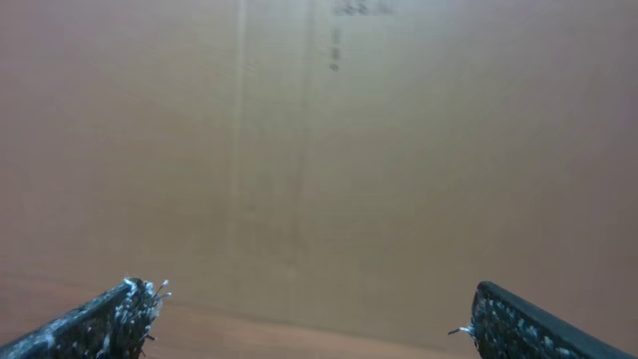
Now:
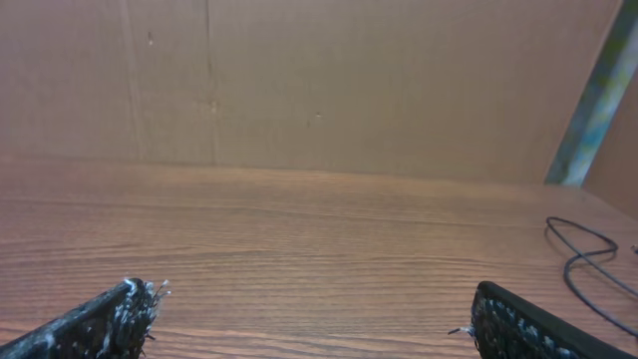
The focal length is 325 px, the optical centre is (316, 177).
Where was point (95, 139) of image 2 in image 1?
[189, 289]
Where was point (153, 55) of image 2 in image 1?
[248, 225]
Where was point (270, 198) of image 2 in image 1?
out of view
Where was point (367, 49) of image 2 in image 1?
[437, 228]
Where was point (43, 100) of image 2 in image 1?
[158, 254]
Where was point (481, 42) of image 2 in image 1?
[556, 226]
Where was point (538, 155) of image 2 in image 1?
out of view
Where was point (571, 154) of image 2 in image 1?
out of view
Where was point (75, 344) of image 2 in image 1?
on the gripper
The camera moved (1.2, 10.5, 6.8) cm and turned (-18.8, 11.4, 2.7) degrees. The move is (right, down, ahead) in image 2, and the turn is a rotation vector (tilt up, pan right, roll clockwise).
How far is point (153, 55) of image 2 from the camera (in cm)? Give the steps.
In image 1: (248, 225)
Lens distortion: small
With the camera's turn undone = (248, 225) rotated by (18.8, -11.4, -2.7) degrees = (176, 122)
Disparity in y = 122 − 55 = 67 px
Pixels from centre = 122 − 177 = -55 px
Depth = (focal length × move down − pixels from centre × move ahead) / disparity = (325 × 10.5 − (-55) × 6.8) / 67 = (3412.5 − (-374)) / 67 = 3786.5 / 67 = 56.5 cm
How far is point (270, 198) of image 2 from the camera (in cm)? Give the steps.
In image 1: out of view, so can't triangulate
Depth ≈ 52.9 cm
